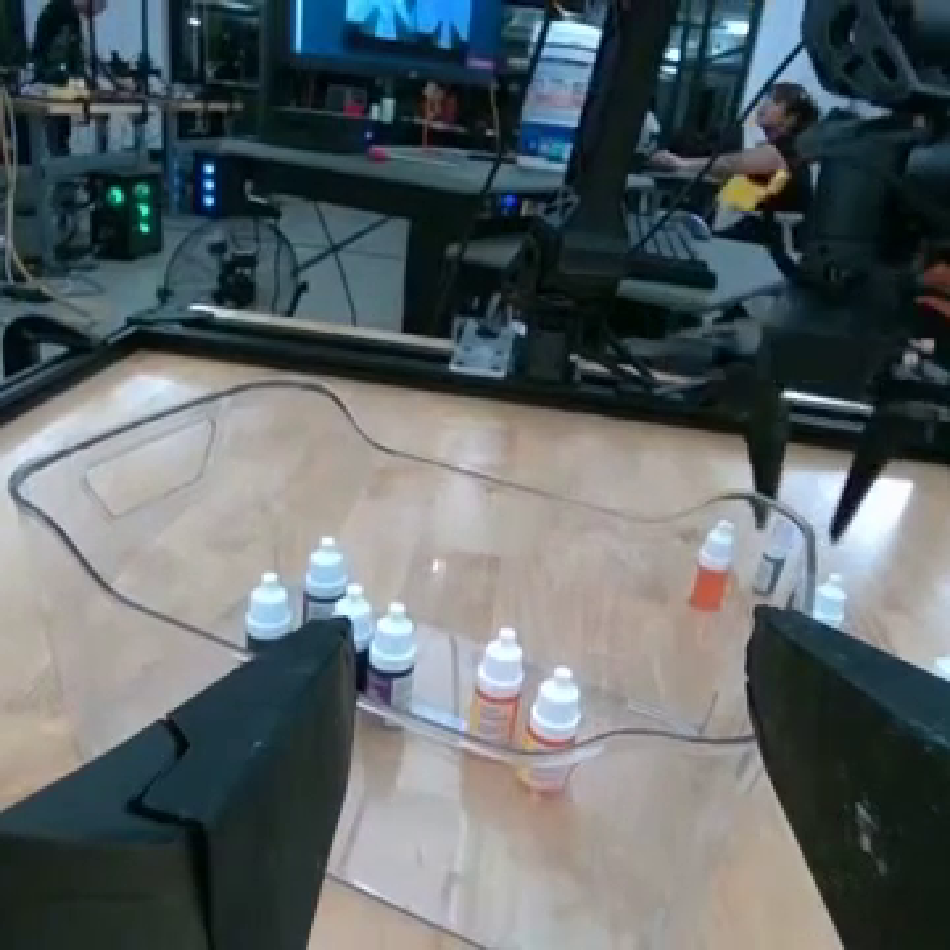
Turning the camera which way, left or right, would fail to move the white cap at (267, 608) toward the centre of the frame?
right
Which side edge of the image is the white cap at (267, 608) not close to, right or left?
right
